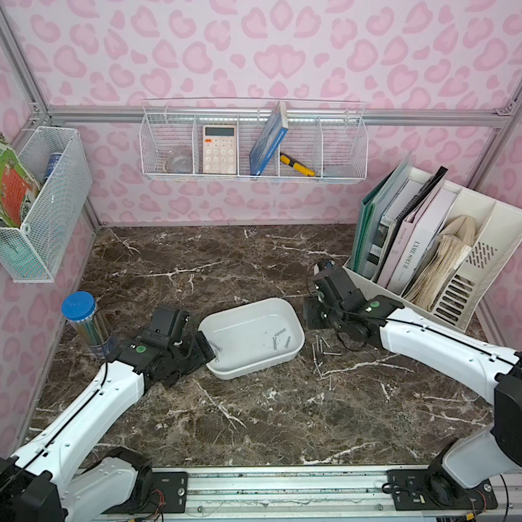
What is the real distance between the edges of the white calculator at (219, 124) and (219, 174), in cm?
12.8
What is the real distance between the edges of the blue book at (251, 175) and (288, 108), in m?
0.192
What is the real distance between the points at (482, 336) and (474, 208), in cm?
33.1
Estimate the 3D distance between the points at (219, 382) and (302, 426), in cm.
21.5
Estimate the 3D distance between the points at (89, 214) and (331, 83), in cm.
83.5
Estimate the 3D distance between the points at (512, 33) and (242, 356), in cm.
97.5
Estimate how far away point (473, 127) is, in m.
1.024
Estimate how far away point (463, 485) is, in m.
0.617
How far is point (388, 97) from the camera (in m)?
0.959
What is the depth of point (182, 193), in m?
1.186
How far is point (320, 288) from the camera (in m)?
0.687
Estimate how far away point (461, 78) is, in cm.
92.3
